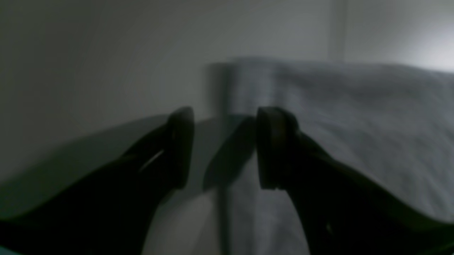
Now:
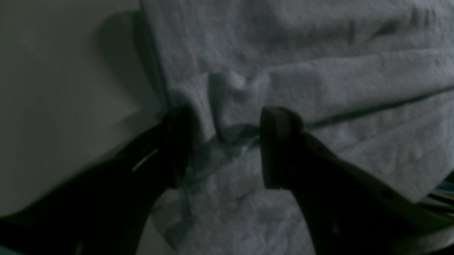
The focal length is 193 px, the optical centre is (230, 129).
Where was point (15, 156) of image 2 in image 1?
out of view
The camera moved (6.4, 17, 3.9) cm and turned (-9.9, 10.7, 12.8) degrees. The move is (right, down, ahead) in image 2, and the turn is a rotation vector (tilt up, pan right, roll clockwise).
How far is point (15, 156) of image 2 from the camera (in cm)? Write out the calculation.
Match in image 1: out of view, so can't triangulate
Depth by eye: about 10.1 cm
